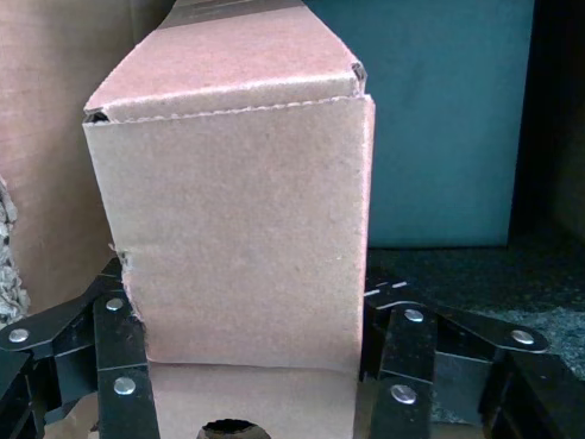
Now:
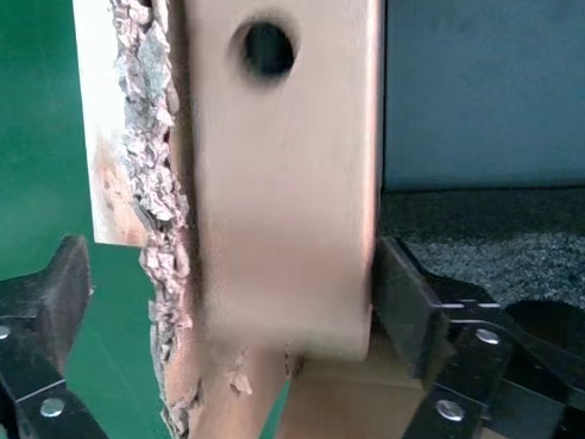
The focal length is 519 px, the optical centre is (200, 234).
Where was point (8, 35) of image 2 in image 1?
out of view
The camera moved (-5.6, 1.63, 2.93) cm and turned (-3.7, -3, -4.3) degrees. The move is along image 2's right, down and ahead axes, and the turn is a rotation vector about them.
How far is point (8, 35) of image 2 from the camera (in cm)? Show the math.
Match in image 1: out of view, so can't triangulate
Depth by eye ≈ 105.2 cm
